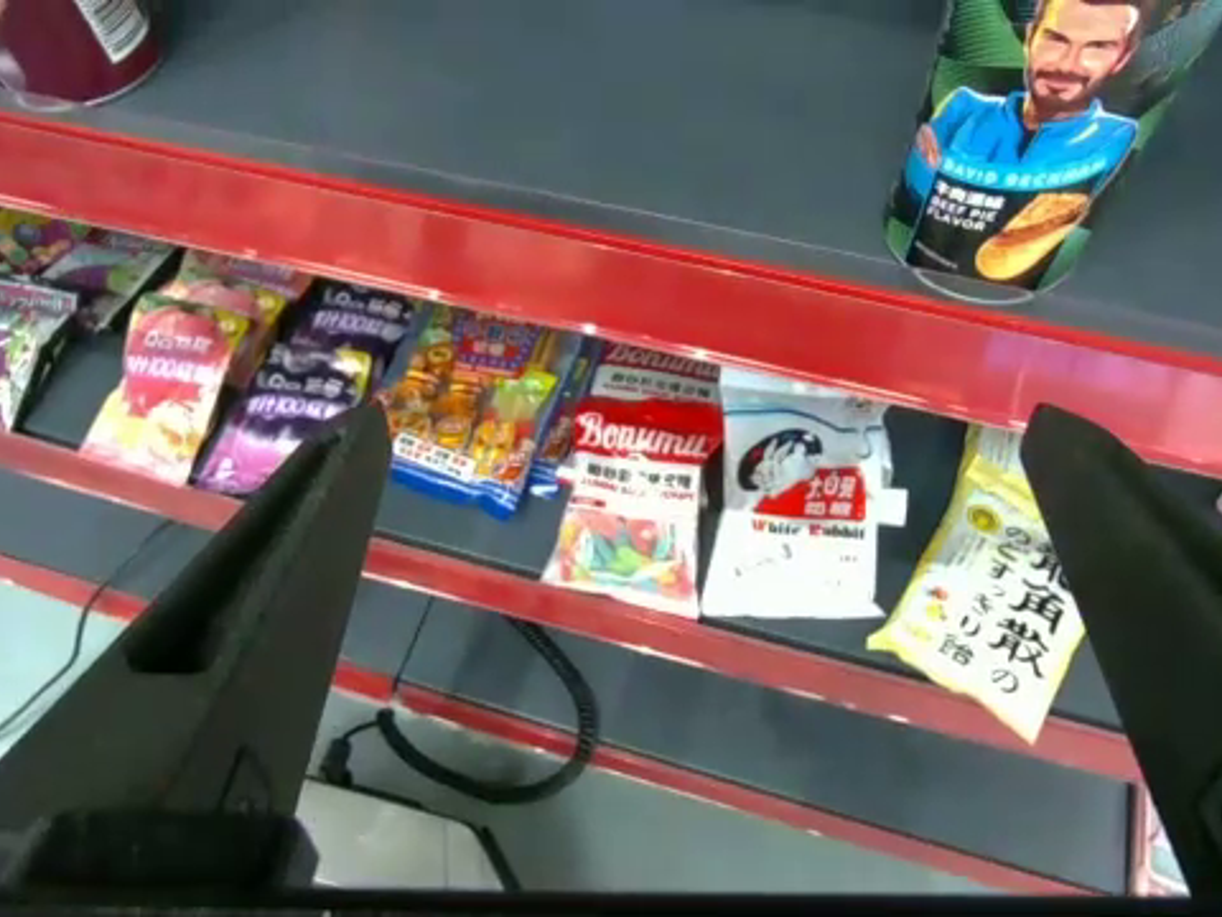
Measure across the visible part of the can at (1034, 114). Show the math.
Physical span ≈ 6.2 cm
Edges: (938, 55), (1123, 169)
Apparent span = √((1123 − 938)² + (169 − 55)²) = 217 px
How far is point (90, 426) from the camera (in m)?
0.778
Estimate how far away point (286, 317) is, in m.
0.815
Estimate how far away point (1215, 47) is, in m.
0.347
